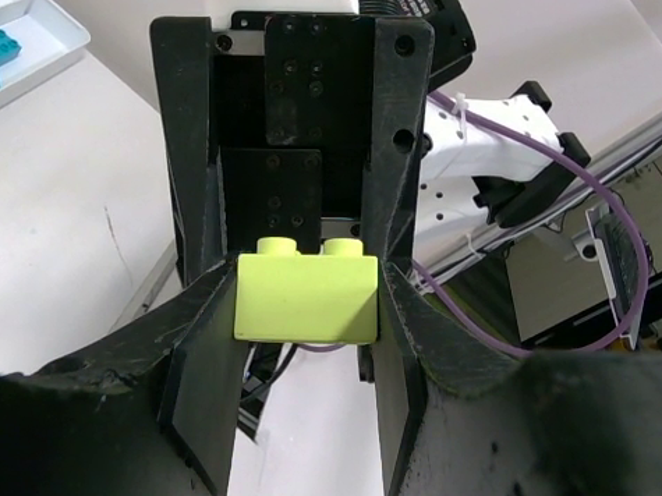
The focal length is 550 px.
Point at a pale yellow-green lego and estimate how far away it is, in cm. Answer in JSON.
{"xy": [296, 297], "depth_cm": 12.3}
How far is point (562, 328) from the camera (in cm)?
336.2
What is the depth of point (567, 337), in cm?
330.7
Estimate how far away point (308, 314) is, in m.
0.12
